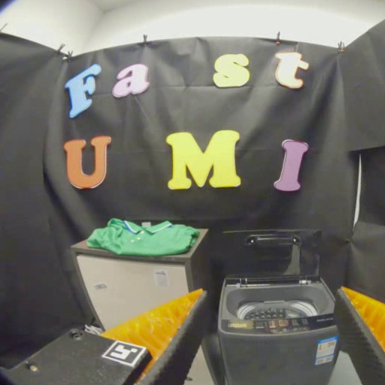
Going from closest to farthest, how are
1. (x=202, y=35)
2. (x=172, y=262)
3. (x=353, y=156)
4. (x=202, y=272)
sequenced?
(x=172, y=262)
(x=202, y=272)
(x=353, y=156)
(x=202, y=35)

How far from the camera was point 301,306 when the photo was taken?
2.273ft

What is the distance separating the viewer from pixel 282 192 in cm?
115.3

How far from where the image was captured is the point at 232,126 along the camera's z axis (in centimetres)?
115.9

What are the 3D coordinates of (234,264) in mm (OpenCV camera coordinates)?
(142, 306, 850)

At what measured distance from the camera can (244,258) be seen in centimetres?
83.2

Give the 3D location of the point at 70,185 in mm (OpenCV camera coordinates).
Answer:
(-758, -52, 1317)

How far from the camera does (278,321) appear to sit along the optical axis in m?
0.585

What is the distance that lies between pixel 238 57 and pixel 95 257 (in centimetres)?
127.9

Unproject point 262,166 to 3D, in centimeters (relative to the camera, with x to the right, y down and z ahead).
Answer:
(34.1, -14.8, 115.1)

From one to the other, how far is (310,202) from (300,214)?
0.095 m

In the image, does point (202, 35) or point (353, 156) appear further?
point (202, 35)

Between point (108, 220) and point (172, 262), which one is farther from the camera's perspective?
point (108, 220)

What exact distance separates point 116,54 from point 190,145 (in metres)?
0.933

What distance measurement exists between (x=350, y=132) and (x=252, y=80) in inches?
23.99

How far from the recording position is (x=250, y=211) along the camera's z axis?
1183mm

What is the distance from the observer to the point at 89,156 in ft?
4.246

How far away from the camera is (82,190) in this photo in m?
1.302

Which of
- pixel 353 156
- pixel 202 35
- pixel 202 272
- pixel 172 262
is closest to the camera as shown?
pixel 172 262

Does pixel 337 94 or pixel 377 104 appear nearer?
pixel 377 104

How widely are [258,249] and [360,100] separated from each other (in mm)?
930

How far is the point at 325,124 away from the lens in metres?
1.079

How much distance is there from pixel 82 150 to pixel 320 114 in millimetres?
1355
